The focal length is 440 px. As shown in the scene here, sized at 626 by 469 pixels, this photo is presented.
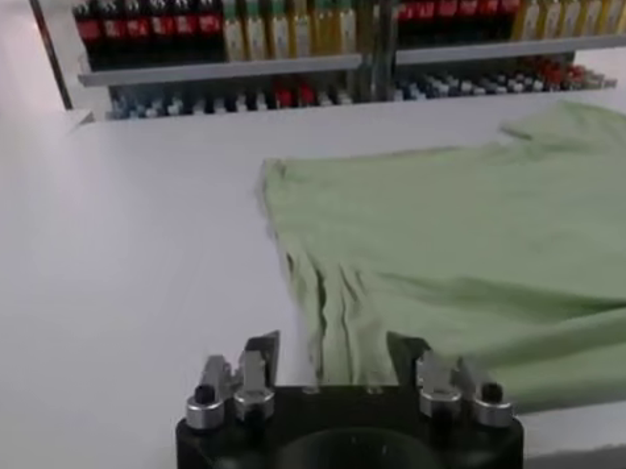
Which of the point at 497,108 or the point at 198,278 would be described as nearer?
the point at 198,278

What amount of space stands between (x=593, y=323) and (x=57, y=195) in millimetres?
495

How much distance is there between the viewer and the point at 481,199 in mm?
415

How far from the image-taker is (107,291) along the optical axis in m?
0.326

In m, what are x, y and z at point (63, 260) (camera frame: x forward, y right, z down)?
(0.361, -0.210, 0.022)

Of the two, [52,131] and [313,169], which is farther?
[52,131]

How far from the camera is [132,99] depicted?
1635 millimetres

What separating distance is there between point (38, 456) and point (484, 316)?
0.268 meters

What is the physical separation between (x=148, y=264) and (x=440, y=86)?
140.8 centimetres

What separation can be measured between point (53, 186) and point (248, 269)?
0.930ft

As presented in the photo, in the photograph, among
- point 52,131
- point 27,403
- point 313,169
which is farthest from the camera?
point 52,131

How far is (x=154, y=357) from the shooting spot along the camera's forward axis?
27.2 cm

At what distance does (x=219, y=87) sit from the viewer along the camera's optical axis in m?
1.630

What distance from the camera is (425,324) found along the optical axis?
27.4 centimetres

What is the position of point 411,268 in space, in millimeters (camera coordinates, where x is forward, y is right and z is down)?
(326, 74, 25)

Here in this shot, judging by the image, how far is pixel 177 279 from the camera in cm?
33.7

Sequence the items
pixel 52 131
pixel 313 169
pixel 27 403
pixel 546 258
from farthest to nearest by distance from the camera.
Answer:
pixel 52 131
pixel 313 169
pixel 546 258
pixel 27 403

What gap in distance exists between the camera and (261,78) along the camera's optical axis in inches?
63.87

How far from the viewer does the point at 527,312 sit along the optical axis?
0.286m

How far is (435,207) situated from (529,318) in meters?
0.148

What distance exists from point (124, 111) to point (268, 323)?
58.72 inches

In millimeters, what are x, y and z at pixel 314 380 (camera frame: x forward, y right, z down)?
(254, 1, 85)

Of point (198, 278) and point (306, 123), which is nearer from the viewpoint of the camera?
point (198, 278)
